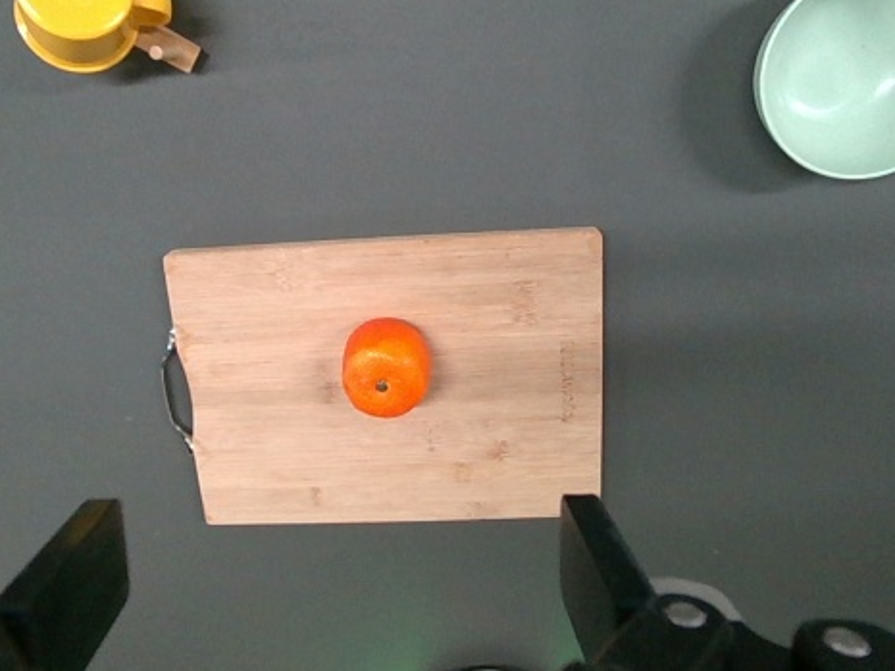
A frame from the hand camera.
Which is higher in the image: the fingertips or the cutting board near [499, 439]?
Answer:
the cutting board near [499, 439]
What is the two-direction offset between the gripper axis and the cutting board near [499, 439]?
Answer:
94 mm right and 114 mm down
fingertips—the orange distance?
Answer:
356 mm
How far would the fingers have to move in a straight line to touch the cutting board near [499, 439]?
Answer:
445 mm
